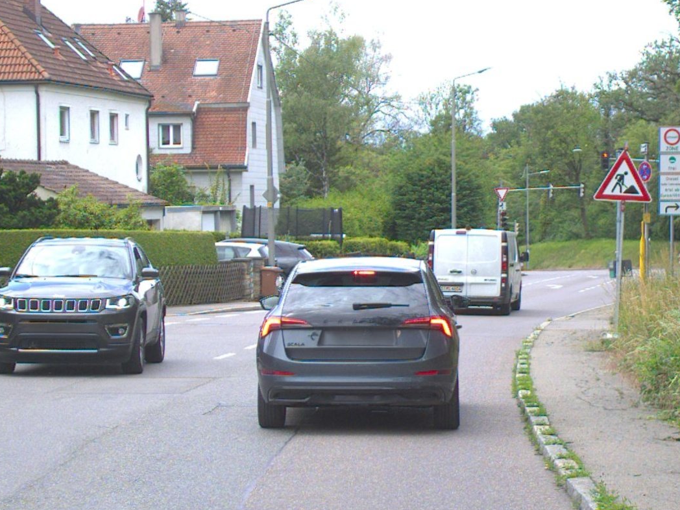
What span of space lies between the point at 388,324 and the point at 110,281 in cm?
943

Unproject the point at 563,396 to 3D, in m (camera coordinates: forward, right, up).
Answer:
(22.89, 2.31, -1.44)

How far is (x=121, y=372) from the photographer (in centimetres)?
2770

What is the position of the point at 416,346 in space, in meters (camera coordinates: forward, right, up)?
(17.84, 0.62, -0.73)

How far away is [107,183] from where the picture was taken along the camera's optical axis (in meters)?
66.3

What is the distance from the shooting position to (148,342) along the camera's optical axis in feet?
85.7

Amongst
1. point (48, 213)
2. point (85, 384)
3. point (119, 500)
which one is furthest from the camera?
point (48, 213)

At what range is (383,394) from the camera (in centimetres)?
1769

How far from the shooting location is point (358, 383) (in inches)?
698

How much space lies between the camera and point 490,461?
16.5 metres

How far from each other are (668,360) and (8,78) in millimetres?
52314

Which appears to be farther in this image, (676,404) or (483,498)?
(676,404)

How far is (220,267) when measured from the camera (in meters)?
55.4

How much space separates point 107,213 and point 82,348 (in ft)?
113

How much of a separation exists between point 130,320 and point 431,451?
9431mm

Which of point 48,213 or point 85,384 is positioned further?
point 48,213

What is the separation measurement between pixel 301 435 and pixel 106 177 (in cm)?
4994

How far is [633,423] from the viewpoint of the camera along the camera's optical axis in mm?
18874

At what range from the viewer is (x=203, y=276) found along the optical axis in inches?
2112

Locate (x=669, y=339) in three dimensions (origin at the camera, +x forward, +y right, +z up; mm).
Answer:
(24710, 3667, -929)

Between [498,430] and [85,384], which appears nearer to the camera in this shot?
[498,430]

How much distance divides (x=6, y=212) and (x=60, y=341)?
31749mm

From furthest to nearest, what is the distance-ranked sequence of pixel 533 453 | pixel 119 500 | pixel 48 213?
pixel 48 213
pixel 533 453
pixel 119 500
